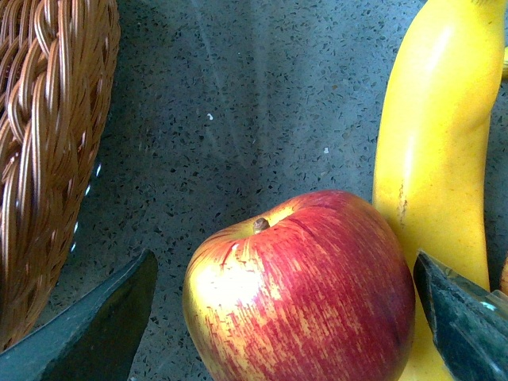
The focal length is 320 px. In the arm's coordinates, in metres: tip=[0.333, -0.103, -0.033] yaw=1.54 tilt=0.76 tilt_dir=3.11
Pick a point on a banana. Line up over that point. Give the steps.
Banana: at (440, 159)
Spot straight below the gripper: (281, 261)
Offset right in the picture ≈ 0.058 m
Offset up in the picture ≈ 0.037 m
Picture right, in the arm's axes = (cos(yaw), sin(yaw)) = (cos(1.54), sin(1.54)) = (0.031, 1.000)
Picture up, in the arm's axes = (-sin(yaw), cos(yaw)) = (-1.000, 0.031)
Move = offset right × picture right + offset up × picture up = 0.058 × (0.031, 1.000) + 0.037 × (-1.000, 0.031) = (-0.035, 0.059) m
Goal = tip + move = (0.333, -0.103) + (-0.035, 0.059) = (0.298, -0.044) m
Length of the move = √((-0.035)² + 0.059²) = 0.069 m
Lined up to begin with (within 0.02 m)? 0.069 ≥ 0.02, so no
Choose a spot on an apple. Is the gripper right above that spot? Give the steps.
Apple: at (302, 286)
Spot straight below the gripper: (281, 261)
Offset right in the picture ≈ 0.003 m
Offset up in the picture ≈ -0.007 m
Picture right, in the arm's axes = (cos(yaw), sin(yaw)) = (cos(1.54), sin(1.54)) = (0.031, 1.000)
Picture up, in the arm's axes = (-sin(yaw), cos(yaw)) = (-1.000, 0.031)
Move = offset right × picture right + offset up × picture up = 0.003 × (0.031, 1.000) + (-0.007) × (-1.000, 0.031) = (0.007, 0.003) m
Goal = tip + move = (0.333, -0.103) + (0.007, 0.003) = (0.340, -0.100) m
Length of the move = √(0.007² + 0.003²) = 0.008 m
Lined up (within 0.02 m)? 0.008 < 0.02, so yes
